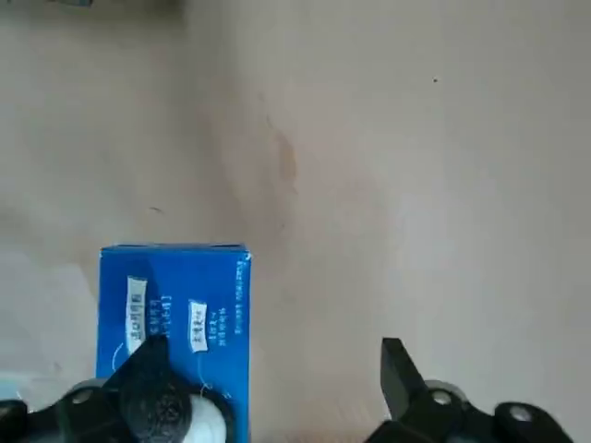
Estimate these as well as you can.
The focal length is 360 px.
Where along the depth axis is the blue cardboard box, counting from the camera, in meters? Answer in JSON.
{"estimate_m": 0.170}

